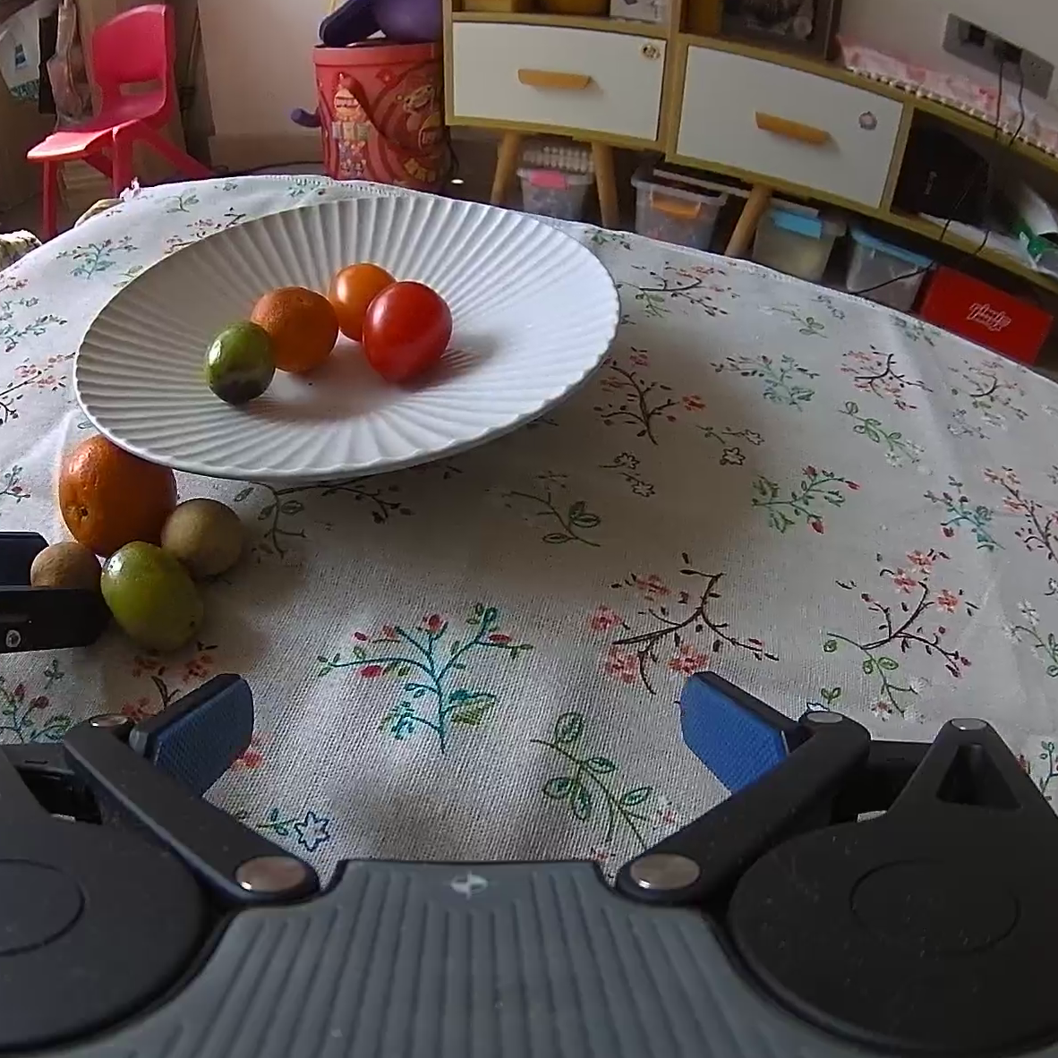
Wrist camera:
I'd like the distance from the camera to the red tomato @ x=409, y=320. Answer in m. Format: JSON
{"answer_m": 0.238}
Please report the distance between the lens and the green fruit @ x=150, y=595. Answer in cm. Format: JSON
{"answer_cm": 16.9}
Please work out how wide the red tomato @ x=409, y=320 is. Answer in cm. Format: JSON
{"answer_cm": 3.6}
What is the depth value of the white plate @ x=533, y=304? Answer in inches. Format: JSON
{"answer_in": 10.1}
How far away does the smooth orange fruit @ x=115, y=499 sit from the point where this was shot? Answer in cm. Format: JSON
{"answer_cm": 18.3}
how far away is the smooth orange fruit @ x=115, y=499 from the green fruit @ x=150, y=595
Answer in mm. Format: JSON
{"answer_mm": 36}
